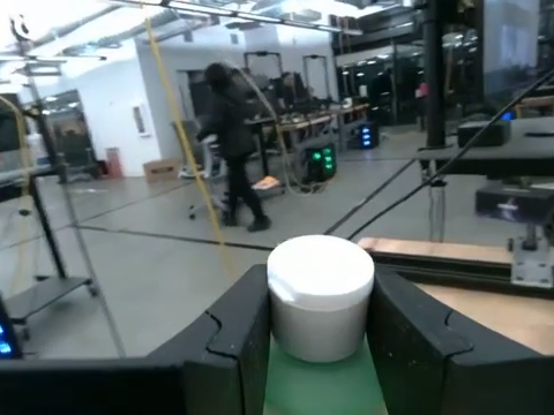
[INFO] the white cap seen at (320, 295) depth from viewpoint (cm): 8.2
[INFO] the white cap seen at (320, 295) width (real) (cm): 2.2
